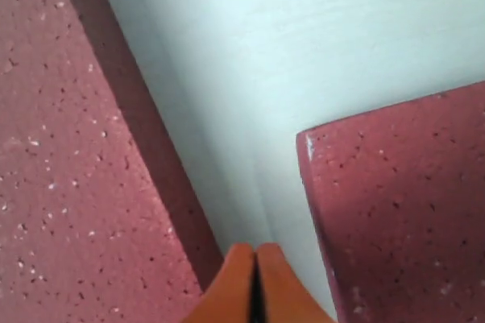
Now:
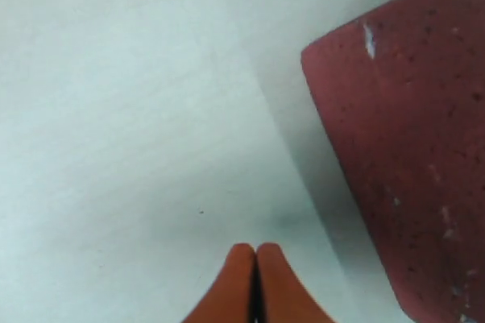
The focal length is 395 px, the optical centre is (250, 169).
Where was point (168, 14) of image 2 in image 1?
[472, 32]
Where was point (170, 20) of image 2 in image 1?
[472, 37]
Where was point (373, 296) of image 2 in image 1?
out of view
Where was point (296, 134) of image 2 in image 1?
out of view
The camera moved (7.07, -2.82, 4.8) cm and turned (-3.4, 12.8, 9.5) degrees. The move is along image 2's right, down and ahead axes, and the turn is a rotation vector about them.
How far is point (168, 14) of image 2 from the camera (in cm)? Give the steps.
Same point in image 1: (472, 32)
Lens distortion: small
Without the rotation = (472, 32) rotated by (3.4, -12.8, -9.5) degrees = (346, -8)
Shift in x = 346 - 168 = 178 px
Pixels from centre = 346 - 250 = 96 px
Depth = (focal length · move right - pixels from centre · move ahead) / shift = (395 · 7.07 - 96 · 4.8) / 178 = (2792.65 - 460.8) / 178 = 2331.85 / 178 = 13.1 cm
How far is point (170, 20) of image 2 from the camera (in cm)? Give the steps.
Same point in image 1: (472, 37)
Lens distortion: small
Without the rotation = (472, 37) rotated by (3.4, -12.8, -9.5) degrees = (347, -3)
Shift in x = 347 - 170 = 177 px
Pixels from centre = 347 - 250 = 97 px
Depth = (focal length · move right - pixels from centre · move ahead) / shift = (395 · 7.07 - 97 · 4.8) / 177 = (2792.65 - 465.6) / 177 = 2327.05 / 177 = 13.1 cm
